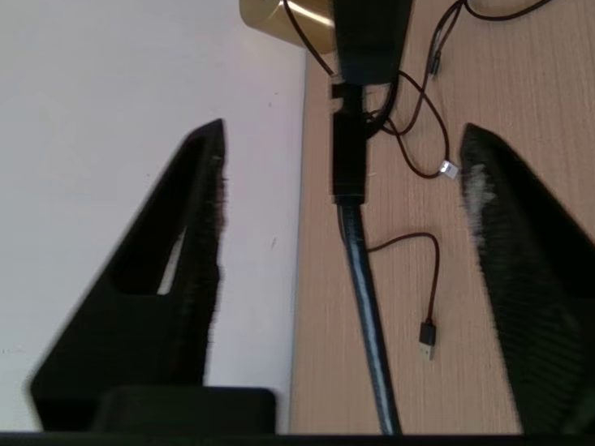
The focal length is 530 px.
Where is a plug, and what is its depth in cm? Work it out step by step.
Pixel: (426, 337)
Endpoints: (425, 360), (428, 320)
Size in the image = √((428 − 425)² + (360 − 320)²) = 40 px
Actual size ≈ 3.3 cm
Depth = focal length × actual size / size in the image = 530 × 3.3 / 40 = 43.7 cm
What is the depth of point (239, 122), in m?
0.60
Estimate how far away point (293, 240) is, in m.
0.61
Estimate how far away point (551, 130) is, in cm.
38.7
